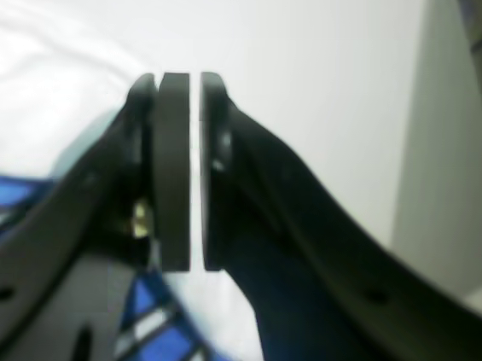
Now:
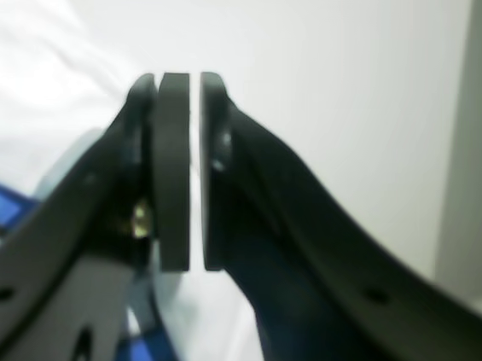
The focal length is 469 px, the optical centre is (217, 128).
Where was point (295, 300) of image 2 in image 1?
on the gripper
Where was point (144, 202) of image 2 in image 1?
on the gripper
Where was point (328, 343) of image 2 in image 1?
on the gripper
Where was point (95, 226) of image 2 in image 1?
on the gripper
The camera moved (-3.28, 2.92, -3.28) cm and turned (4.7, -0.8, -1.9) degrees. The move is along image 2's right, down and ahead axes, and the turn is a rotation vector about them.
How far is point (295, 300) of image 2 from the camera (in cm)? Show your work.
Match in image 1: it moves with the camera, so can't triangulate
Depth by eye ~ 7.0 cm
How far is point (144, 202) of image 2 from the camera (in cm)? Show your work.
Match in image 1: it moves with the camera, so can't triangulate
Depth by eye ~ 9.8 cm
